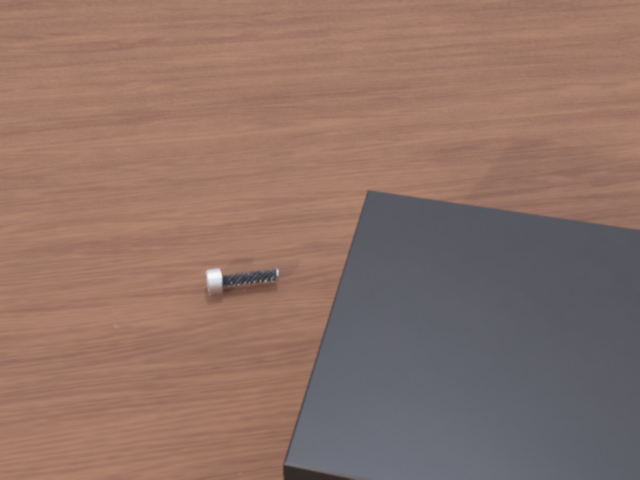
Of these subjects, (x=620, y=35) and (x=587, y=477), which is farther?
(x=620, y=35)

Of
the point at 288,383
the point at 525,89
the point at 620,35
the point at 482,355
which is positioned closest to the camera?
the point at 482,355

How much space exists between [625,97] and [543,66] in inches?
3.00

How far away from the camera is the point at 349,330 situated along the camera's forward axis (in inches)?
11.88

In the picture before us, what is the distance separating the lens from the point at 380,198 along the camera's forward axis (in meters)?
0.368

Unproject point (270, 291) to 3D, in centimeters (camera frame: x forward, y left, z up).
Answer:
(45.5, 2.9, -3.0)

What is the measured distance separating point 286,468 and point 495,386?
0.266ft

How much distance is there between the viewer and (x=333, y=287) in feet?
1.505

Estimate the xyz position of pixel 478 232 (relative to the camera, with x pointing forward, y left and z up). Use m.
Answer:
(0.349, -0.071, 0.003)

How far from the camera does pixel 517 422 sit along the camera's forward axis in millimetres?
270

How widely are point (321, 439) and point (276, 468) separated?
11.0 cm

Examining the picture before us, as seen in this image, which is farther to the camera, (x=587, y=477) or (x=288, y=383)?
(x=288, y=383)

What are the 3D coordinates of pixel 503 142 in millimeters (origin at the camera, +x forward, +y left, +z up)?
(583, -137, 73)

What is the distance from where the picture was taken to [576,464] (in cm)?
25.7

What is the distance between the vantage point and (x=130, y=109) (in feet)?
2.006

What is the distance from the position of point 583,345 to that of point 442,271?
0.209 ft

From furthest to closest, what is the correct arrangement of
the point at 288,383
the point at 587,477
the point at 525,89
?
1. the point at 525,89
2. the point at 288,383
3. the point at 587,477

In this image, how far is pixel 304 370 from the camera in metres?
0.410

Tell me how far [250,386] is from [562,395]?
17.3 cm

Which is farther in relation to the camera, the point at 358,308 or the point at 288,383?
the point at 288,383

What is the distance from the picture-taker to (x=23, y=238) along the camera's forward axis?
1.603 ft

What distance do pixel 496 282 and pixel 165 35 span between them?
488mm

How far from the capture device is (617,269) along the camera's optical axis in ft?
1.089
